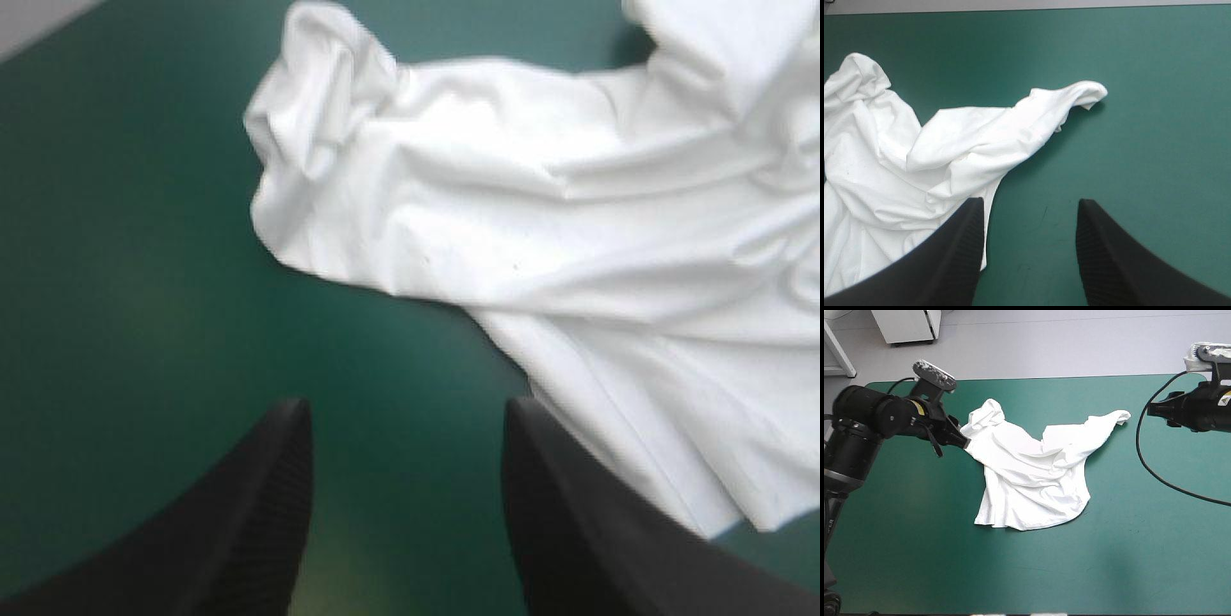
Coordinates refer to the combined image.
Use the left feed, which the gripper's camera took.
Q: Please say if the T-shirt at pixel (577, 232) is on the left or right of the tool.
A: right
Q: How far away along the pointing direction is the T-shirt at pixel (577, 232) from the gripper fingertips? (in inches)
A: approximately 10.2 in
